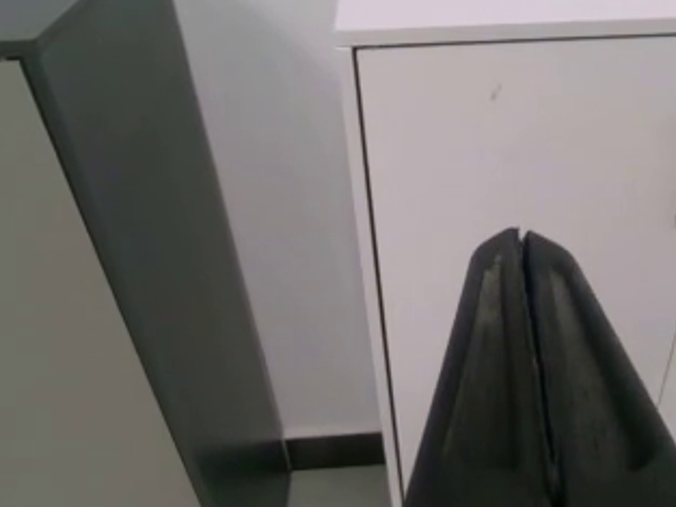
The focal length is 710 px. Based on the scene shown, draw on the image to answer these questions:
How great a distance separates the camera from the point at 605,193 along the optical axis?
0.480 metres

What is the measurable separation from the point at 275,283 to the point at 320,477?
0.368 m

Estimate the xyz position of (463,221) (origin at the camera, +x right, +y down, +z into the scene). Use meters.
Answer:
(0.088, -0.023, 0.500)

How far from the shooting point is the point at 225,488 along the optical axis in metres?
0.775

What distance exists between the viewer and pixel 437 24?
41.8cm

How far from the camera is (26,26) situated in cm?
46.4

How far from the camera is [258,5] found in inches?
27.80

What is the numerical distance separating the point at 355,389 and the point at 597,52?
69.2 cm

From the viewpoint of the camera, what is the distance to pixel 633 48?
41.7cm

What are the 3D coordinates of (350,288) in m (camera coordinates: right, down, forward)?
(0.018, 0.043, 0.900)

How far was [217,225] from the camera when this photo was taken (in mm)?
796

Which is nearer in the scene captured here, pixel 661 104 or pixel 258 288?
pixel 661 104

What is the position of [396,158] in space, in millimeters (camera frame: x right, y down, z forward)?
(39, -62, 470)

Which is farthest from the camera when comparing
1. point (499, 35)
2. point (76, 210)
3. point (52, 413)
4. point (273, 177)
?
point (273, 177)

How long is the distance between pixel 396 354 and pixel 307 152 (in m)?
0.296

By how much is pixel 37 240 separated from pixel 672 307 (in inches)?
18.55

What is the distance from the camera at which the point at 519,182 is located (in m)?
0.478

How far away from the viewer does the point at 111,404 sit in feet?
2.050

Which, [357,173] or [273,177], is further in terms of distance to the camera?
[273,177]

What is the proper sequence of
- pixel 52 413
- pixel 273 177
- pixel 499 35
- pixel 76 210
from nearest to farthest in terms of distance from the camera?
pixel 499 35
pixel 76 210
pixel 52 413
pixel 273 177

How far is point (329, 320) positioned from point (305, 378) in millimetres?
116

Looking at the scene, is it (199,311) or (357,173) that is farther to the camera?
(199,311)

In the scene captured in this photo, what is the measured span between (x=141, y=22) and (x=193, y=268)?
0.222 metres
